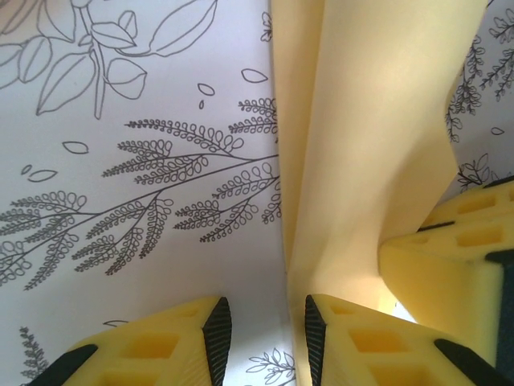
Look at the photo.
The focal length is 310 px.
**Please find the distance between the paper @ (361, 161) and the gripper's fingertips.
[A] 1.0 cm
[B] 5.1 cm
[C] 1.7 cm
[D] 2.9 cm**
[B] 5.1 cm

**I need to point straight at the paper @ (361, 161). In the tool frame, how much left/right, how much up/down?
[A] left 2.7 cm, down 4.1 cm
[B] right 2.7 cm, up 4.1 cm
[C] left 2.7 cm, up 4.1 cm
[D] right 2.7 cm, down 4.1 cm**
[B] right 2.7 cm, up 4.1 cm

